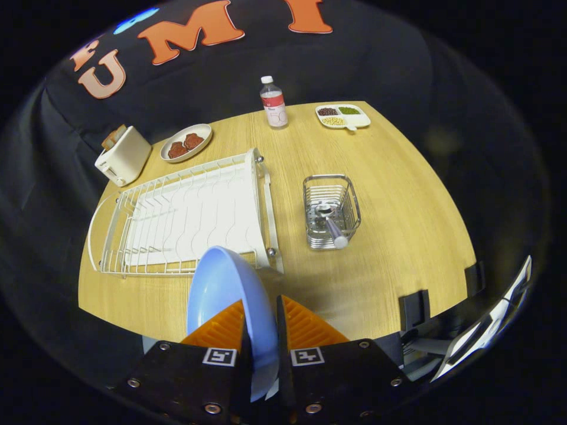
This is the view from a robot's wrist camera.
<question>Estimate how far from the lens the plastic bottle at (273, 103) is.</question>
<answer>42.0 cm.</answer>
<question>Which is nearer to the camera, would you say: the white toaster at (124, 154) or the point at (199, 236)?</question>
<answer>The point at (199, 236).</answer>
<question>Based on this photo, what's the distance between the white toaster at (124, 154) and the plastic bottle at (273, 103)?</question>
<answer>48.4 cm.</answer>
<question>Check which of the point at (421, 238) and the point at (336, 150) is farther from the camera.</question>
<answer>The point at (336, 150).</answer>
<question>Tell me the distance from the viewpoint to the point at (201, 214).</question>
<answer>37.7 cm.</answer>
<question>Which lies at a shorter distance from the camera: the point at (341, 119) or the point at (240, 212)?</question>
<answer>The point at (240, 212).</answer>
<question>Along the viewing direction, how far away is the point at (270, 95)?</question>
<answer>39.8 cm.</answer>
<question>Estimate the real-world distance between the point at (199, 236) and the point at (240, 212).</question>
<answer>9.7 cm.</answer>
